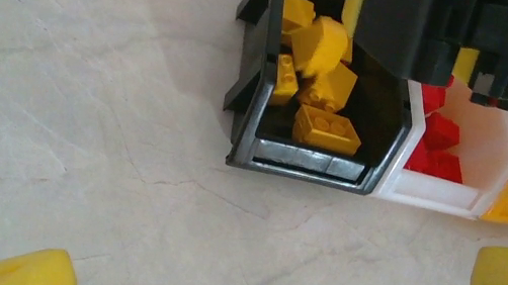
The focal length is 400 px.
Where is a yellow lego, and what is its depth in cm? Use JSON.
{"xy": [321, 128], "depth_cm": 30.3}
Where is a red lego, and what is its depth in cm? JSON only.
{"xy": [442, 132], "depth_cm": 36.9}
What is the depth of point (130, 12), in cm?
30.8
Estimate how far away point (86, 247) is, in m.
0.24
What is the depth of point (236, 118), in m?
0.31
